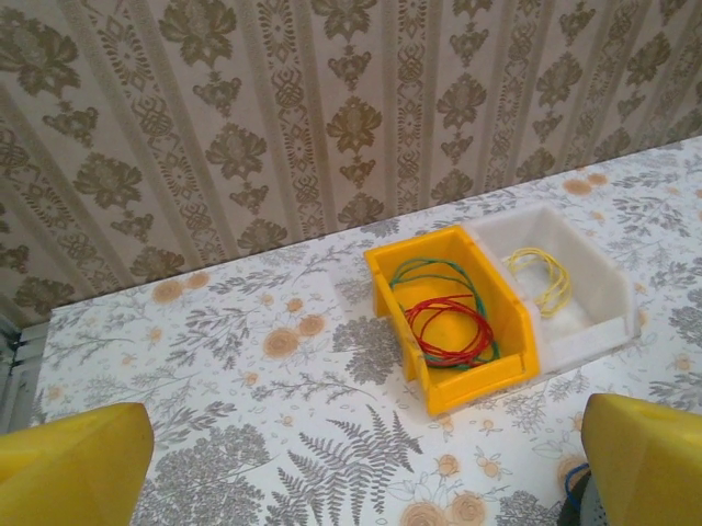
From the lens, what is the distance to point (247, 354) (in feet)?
1.604

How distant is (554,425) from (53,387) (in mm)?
538

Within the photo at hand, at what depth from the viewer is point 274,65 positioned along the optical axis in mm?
435

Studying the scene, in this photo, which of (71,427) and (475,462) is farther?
(475,462)

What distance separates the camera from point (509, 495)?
37.4 centimetres

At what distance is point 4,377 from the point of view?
1.695ft

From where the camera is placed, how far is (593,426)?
8.9 centimetres

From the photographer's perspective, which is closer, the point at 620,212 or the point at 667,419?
the point at 667,419

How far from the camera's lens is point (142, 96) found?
0.417m

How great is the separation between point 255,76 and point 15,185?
0.892ft

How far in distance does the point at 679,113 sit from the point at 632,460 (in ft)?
2.645

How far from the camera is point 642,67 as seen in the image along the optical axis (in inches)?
23.03

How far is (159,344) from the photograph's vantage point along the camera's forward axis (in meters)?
0.506

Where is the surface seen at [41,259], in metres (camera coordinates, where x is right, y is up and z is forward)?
(-0.373, 0.005, 0.503)

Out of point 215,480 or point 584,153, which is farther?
point 584,153

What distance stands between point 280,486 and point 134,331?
0.882ft

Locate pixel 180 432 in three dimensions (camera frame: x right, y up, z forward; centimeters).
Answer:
(-17.7, -17.2, 43.2)

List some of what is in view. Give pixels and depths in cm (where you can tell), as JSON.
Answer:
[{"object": "yellow cable", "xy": [543, 281]}, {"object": "white bin", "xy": [598, 329], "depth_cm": 43.4}, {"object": "yellow bin", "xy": [467, 389], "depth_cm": 40.6}]
